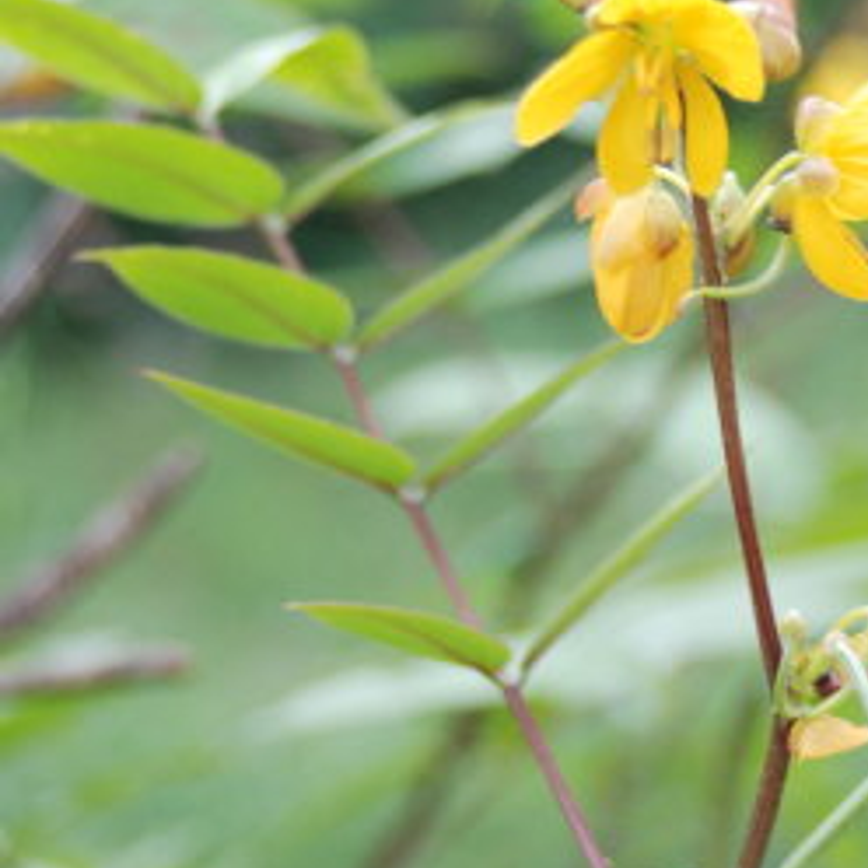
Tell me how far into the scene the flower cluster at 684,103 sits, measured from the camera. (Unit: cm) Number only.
42.9

